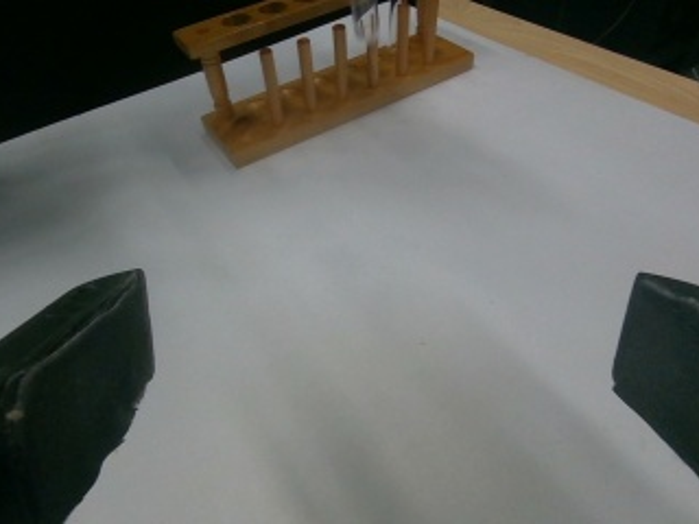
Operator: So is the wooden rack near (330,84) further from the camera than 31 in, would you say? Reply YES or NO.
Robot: NO.
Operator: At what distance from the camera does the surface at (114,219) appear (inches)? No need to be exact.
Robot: Approximately 13 in.
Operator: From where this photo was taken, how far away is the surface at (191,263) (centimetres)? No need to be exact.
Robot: Approximately 30 cm.
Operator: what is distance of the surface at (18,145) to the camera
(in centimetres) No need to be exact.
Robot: Approximately 41 cm.
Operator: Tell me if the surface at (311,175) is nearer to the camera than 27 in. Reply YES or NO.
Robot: YES.
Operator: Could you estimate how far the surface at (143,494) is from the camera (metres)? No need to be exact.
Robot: Approximately 0.21 m.
